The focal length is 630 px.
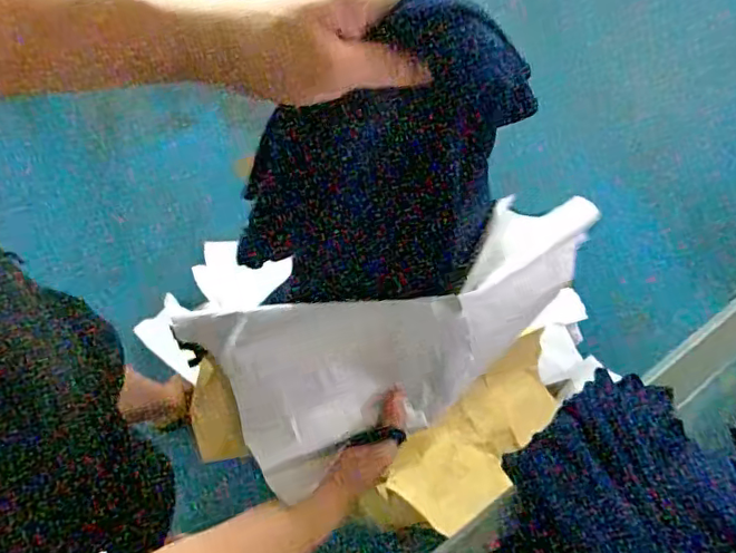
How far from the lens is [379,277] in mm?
520

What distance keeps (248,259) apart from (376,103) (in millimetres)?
161

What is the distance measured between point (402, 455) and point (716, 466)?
0.503 m

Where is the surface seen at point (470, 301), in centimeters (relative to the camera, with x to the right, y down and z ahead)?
(8.7, 2.1, 53.4)

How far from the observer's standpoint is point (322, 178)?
1.502 feet

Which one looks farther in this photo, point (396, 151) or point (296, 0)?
point (396, 151)

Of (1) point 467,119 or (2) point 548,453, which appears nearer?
(1) point 467,119

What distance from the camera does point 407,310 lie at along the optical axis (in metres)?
0.531

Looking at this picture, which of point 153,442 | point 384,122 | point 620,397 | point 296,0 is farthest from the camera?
point 620,397

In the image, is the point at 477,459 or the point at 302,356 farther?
the point at 477,459

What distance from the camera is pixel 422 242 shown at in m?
0.502

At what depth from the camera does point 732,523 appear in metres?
0.613

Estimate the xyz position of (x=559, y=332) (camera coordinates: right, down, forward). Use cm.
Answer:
(38.4, 11.3, 125.5)

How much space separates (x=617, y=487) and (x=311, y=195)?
1.519 ft

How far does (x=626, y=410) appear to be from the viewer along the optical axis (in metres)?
0.681

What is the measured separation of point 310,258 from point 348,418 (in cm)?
15.5

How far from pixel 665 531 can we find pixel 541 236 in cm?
32.9

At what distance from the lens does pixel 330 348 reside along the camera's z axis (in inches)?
21.20

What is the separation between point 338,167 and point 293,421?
0.231m

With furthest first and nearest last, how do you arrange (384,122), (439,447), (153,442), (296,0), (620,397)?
(439,447) → (620,397) → (153,442) → (384,122) → (296,0)

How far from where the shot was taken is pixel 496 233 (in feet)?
2.089

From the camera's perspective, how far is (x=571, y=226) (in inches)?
23.63

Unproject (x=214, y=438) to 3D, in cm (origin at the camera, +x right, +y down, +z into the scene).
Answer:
(-13.4, 14.2, 54.8)
